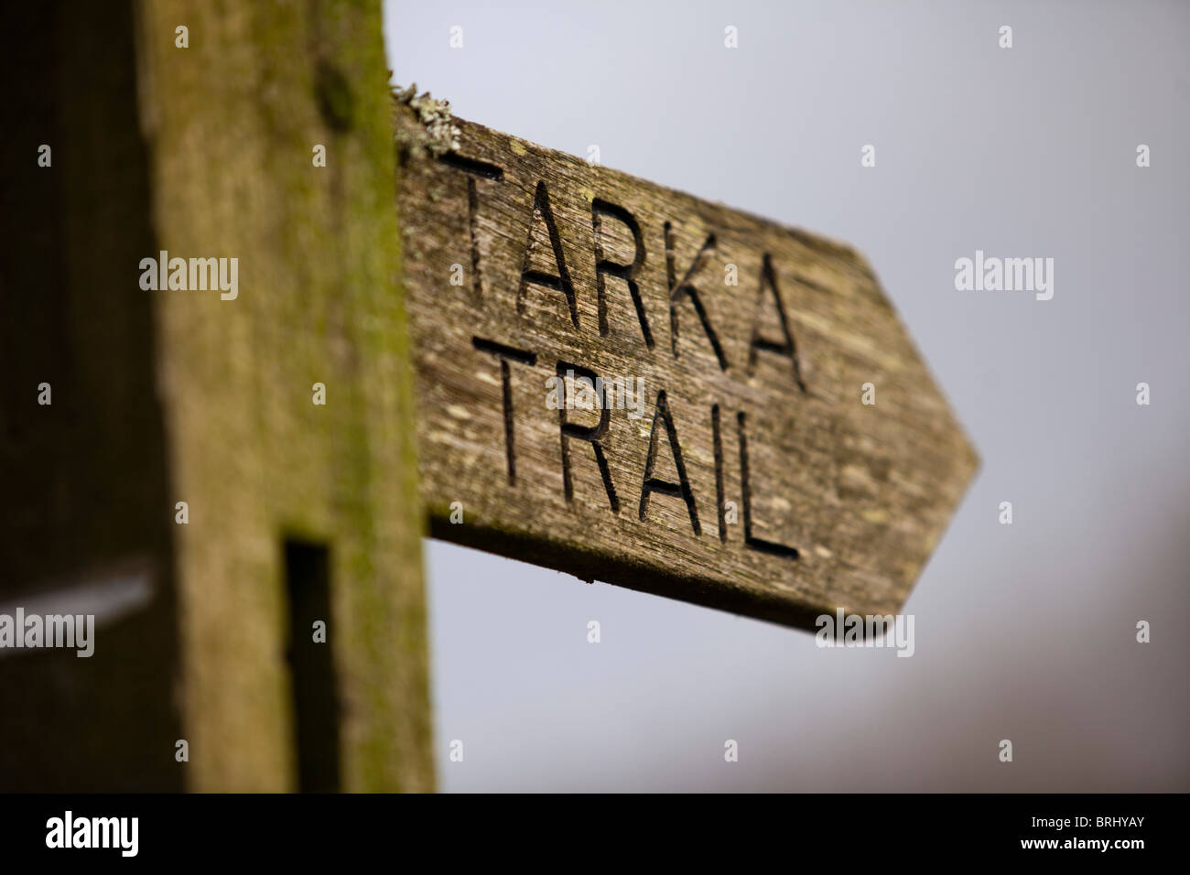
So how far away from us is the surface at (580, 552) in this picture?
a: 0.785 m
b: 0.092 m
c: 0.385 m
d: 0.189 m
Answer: a
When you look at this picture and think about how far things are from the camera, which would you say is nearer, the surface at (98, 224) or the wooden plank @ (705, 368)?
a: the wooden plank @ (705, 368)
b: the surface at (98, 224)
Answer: b
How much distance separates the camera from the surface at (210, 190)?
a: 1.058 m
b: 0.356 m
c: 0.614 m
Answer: c
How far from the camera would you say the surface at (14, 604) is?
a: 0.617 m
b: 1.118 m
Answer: a
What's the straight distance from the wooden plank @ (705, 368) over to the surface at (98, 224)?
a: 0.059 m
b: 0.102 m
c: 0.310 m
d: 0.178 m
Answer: c
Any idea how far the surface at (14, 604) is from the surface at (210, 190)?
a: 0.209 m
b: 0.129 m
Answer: b
